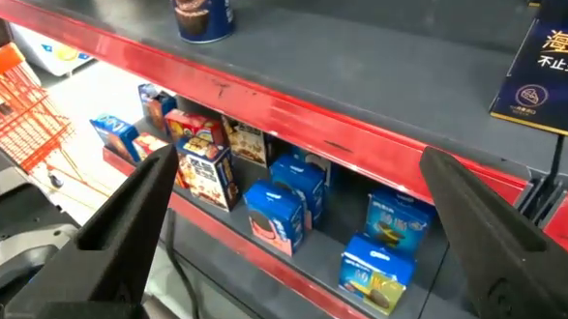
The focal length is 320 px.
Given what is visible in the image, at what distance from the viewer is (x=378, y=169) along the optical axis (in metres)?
0.231

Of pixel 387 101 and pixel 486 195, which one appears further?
pixel 387 101

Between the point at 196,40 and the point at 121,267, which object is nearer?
the point at 121,267

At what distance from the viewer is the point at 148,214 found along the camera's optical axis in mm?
93

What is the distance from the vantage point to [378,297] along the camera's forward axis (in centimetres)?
44.5

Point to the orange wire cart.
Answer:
[14, 98]

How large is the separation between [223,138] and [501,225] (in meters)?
0.681

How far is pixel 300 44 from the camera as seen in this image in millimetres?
302

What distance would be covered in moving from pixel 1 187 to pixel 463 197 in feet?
1.702

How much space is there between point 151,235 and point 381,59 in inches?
9.38

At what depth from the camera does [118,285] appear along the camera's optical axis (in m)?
0.074

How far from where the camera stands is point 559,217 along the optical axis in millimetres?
179

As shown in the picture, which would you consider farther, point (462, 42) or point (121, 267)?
point (462, 42)

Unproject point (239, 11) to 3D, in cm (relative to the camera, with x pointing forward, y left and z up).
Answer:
(37.1, 5.2, 17.4)

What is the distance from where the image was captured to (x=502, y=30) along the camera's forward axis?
27.5 centimetres

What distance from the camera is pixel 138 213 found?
0.087m

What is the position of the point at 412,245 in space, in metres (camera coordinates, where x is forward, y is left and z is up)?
(0.480, -0.195, -0.130)

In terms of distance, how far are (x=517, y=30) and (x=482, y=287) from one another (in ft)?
0.907
